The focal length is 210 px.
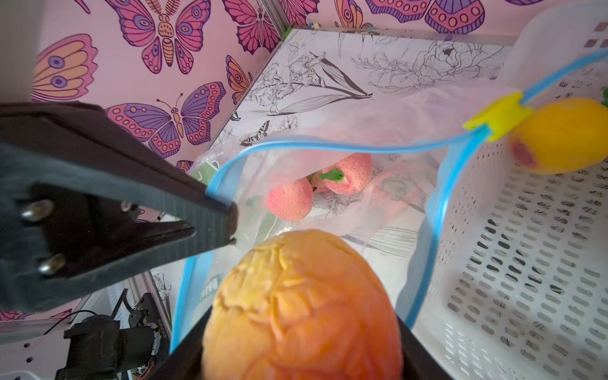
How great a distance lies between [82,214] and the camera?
0.282 ft

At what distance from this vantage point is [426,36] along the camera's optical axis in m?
0.407

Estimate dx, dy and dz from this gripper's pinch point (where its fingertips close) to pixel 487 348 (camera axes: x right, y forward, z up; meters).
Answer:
(0.196, 0.127, -0.106)

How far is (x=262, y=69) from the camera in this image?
0.622 m

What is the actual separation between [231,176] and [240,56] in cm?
65.4

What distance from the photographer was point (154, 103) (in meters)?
0.526

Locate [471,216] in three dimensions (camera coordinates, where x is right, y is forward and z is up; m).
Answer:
(0.215, 0.266, -0.035)

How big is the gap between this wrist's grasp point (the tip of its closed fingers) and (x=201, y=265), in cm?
4.9

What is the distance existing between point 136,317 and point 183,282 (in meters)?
0.519

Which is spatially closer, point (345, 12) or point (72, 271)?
point (72, 271)

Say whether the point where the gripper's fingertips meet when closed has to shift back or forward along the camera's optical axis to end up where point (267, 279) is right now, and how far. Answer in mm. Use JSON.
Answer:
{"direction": "back", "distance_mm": 38}

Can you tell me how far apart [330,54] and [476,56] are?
276 mm

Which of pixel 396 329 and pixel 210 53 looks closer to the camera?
pixel 396 329

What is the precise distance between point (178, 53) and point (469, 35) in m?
0.610

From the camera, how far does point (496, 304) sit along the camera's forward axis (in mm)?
230

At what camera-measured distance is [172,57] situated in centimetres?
51.2

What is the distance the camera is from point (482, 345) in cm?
22.4

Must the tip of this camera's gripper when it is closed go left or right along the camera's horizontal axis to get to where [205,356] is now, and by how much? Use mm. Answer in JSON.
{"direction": "left", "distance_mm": 28}

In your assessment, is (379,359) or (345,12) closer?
(379,359)

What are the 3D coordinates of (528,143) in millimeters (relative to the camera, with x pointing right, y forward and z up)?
(239, 223, 41)

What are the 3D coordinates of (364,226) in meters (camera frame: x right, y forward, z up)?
(0.100, 0.326, -0.057)

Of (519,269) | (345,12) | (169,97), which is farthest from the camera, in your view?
(169,97)

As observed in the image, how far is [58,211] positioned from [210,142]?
25.21 inches

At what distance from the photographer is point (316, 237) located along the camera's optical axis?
2.70 inches

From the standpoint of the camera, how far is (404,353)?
0.215ft

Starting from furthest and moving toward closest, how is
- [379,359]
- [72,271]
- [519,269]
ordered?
[519,269]
[72,271]
[379,359]

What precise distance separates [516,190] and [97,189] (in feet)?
1.229
